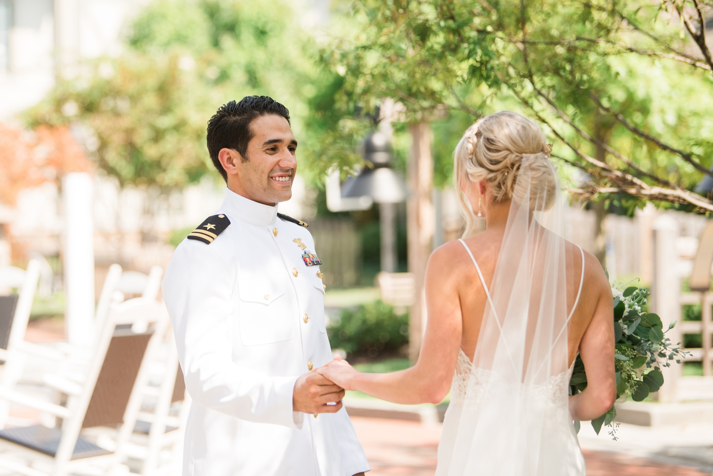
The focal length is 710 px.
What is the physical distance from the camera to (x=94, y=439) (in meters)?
4.43

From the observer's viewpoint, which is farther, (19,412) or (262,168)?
(19,412)

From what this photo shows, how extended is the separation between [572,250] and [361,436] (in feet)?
14.7

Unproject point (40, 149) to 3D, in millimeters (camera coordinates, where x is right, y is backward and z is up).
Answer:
(-6625, -14938, 1853)

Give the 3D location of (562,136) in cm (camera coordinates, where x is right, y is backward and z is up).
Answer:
(117, -404, 58)

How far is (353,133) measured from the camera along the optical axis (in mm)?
4875

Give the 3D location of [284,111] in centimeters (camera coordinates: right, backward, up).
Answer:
(-24, -235, 42)

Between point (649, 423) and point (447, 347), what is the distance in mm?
4918

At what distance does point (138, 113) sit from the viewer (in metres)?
14.5

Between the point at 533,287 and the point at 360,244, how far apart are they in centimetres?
1987

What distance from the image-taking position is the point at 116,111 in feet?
49.0

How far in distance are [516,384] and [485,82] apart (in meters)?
1.94

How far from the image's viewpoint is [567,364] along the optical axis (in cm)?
214

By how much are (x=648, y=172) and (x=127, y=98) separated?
42.4 ft

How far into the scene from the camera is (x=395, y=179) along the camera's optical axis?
891 centimetres

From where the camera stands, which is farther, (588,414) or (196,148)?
(196,148)

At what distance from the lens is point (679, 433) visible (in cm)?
597

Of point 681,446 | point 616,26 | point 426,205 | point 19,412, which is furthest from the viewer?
point 426,205

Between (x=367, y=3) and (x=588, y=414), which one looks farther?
(x=367, y=3)

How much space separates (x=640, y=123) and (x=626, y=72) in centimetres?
77

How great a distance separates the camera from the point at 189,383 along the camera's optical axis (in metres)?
1.92

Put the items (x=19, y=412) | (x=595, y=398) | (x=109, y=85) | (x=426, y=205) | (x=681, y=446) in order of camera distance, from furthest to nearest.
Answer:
(x=109, y=85)
(x=426, y=205)
(x=19, y=412)
(x=681, y=446)
(x=595, y=398)

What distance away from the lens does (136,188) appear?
16.2 m
